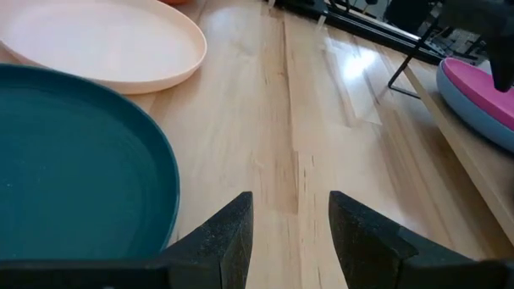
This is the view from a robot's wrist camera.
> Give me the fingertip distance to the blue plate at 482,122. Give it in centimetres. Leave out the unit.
31.2
